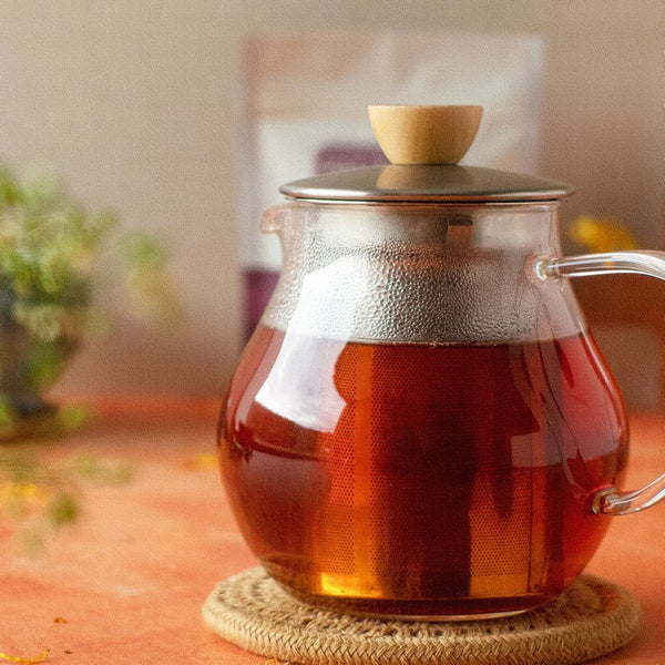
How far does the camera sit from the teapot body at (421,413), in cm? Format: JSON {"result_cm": 49}
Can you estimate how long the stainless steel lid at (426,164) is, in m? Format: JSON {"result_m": 0.09}
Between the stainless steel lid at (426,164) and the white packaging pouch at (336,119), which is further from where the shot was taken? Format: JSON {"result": "white packaging pouch"}
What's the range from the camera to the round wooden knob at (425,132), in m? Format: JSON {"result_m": 0.52}
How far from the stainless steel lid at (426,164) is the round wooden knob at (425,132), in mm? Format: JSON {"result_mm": 10}
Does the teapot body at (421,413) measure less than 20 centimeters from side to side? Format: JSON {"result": true}
